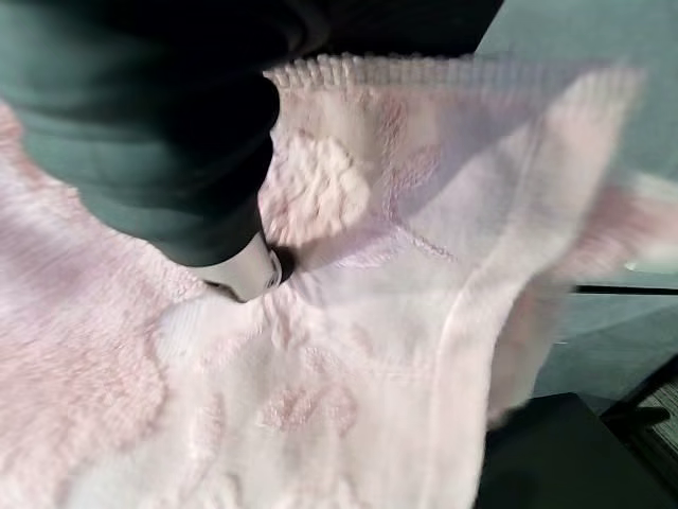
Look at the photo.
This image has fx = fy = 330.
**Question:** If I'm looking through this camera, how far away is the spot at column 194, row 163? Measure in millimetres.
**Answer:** 60 mm.

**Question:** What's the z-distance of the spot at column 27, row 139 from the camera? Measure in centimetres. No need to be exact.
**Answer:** 6 cm.

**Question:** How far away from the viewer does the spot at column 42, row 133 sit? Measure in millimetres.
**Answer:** 53 mm.

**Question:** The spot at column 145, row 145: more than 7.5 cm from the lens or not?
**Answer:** No.

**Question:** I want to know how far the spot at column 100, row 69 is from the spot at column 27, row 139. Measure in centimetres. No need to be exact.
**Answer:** 2 cm.

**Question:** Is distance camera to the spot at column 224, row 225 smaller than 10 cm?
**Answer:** Yes.

